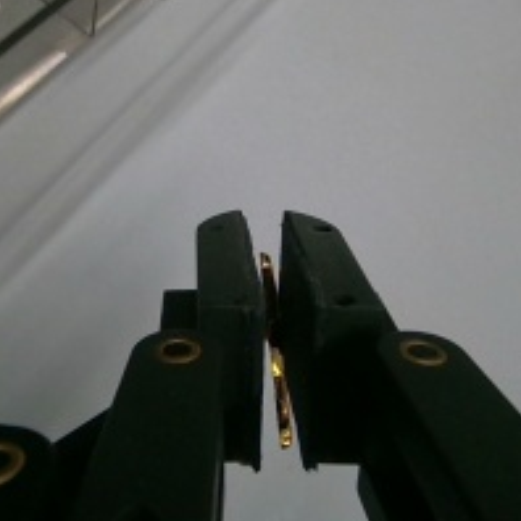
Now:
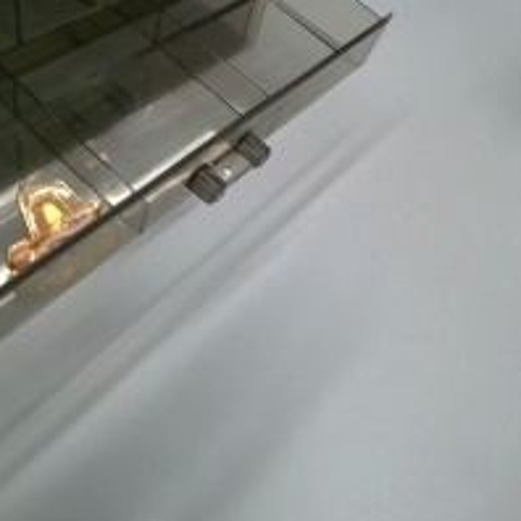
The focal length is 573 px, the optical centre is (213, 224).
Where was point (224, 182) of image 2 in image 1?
out of view
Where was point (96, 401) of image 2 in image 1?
[68, 218]
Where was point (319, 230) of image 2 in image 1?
[279, 34]
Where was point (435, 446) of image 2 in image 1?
[401, 232]
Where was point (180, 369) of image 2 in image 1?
[149, 182]
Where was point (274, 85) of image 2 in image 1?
out of view
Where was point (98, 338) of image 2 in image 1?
[61, 158]
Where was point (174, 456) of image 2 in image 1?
[154, 262]
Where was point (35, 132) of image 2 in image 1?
out of view
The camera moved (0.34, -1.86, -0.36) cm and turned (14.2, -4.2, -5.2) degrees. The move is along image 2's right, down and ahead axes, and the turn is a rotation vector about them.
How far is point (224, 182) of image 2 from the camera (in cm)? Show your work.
Same point in image 1: out of view, so can't triangulate
Depth ≈ 19.3 cm
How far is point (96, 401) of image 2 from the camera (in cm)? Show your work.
Same point in image 1: (68, 218)
Lens distortion: small
Corrected for the turn = (68, 218) rotated by (-14.2, 4.2, 5.2) degrees = (104, 350)
Shift in y = 350 - 401 = -51 px
Pixels from centre = 350 - 224 = 126 px
Depth = (focal length · move down - pixels from centre · move ahead) / shift = (573 · (-1.86) - 126 · (-0.36)) / (-51) = (-1065.78 - (-45.36)) / (-51) = -1020.42 / (-51) = 20.0 cm
